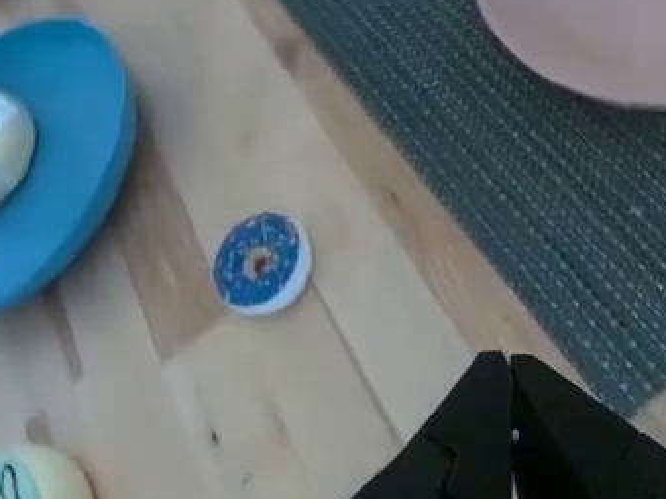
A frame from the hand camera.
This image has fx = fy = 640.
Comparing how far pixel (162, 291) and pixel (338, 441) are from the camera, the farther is pixel (162, 291).
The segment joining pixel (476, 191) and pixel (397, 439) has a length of 11.3 cm.
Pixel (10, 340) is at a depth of 39.8 cm.
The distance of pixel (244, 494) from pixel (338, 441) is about 5.0 cm.
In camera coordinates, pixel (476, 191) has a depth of 28.1 cm.
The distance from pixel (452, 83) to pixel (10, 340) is 28.8 cm.
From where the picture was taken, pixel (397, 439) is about 25.9 cm away.
